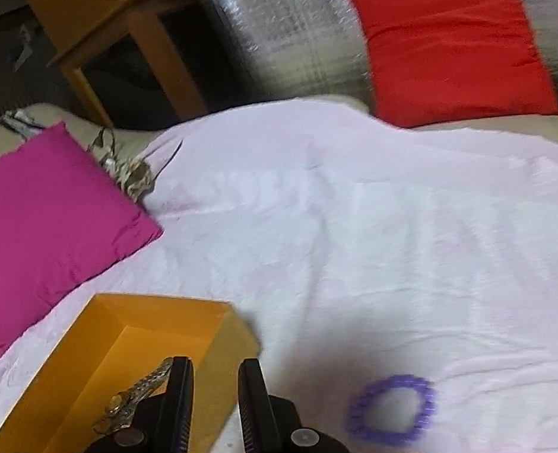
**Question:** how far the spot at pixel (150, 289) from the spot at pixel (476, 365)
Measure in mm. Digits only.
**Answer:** 395

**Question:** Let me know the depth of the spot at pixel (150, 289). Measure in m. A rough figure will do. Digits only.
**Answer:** 0.46

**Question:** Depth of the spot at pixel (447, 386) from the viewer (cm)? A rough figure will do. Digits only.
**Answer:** 22

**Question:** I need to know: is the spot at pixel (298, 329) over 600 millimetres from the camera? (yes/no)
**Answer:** No.

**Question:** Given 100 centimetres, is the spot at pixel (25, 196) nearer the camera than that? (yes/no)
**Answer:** Yes.

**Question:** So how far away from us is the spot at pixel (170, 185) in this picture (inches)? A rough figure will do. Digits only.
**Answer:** 27

